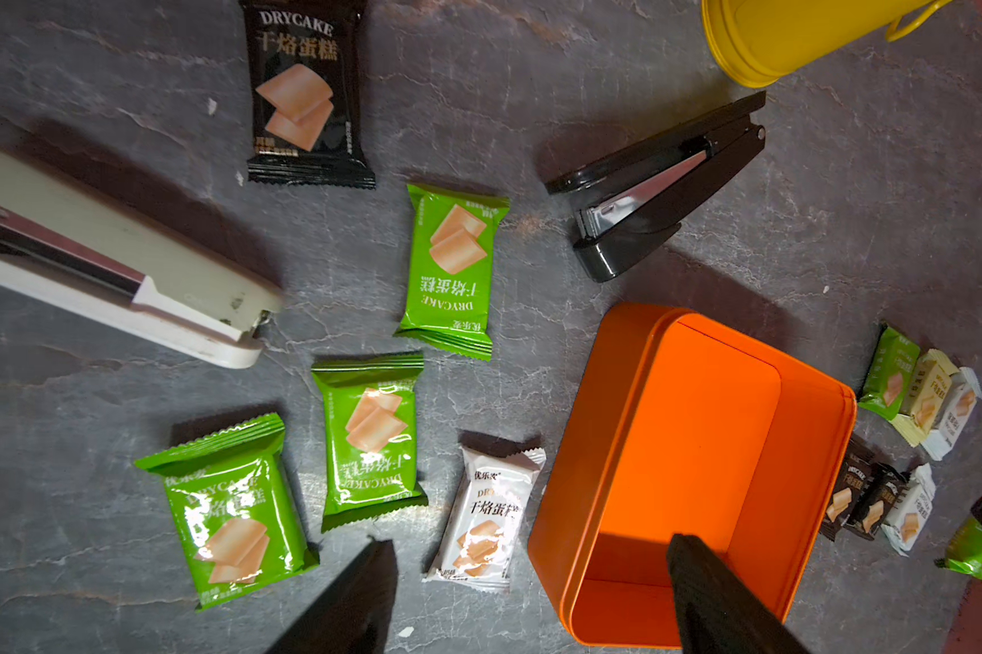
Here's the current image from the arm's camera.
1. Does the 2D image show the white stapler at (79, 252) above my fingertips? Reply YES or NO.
YES
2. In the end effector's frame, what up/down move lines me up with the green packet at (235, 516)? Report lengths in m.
down: 0.064 m
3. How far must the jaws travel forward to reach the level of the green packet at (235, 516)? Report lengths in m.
approx. 0.065 m
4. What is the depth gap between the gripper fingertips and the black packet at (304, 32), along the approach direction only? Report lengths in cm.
approx. 14.3 cm
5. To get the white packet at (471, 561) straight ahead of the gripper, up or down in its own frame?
down
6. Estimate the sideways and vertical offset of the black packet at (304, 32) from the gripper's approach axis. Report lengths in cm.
left: 10.0 cm / up: 12.4 cm
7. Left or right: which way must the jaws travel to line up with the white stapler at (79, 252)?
left
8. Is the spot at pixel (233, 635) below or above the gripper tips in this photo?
below
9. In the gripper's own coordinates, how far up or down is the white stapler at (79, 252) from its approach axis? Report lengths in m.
up: 0.050 m
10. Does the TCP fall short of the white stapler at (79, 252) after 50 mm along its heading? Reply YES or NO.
YES
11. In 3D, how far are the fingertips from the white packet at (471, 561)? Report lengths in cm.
approx. 15.7 cm
